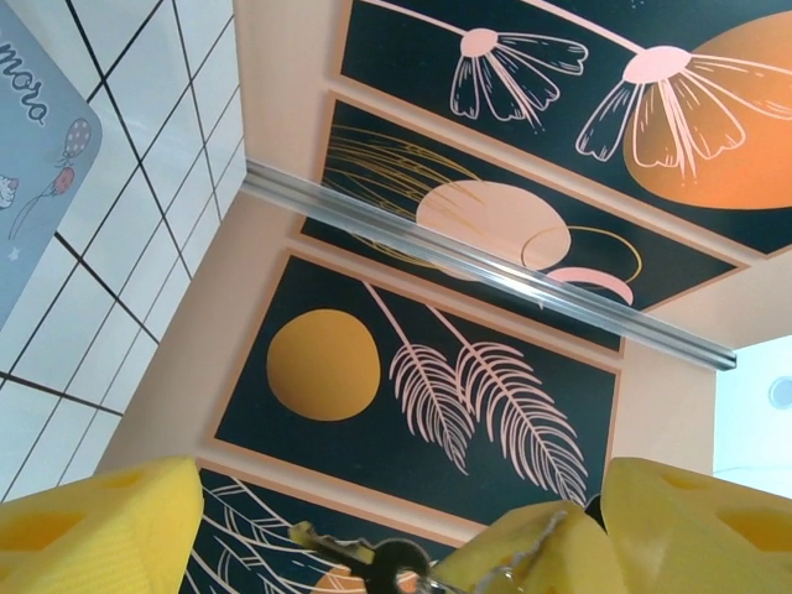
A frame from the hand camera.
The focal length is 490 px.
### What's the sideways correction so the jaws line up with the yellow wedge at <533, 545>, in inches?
Right: 1.1 inches.

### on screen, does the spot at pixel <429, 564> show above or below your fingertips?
Below.

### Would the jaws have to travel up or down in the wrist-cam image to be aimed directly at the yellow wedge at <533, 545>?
Down.

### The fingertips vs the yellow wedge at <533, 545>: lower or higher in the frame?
Higher.

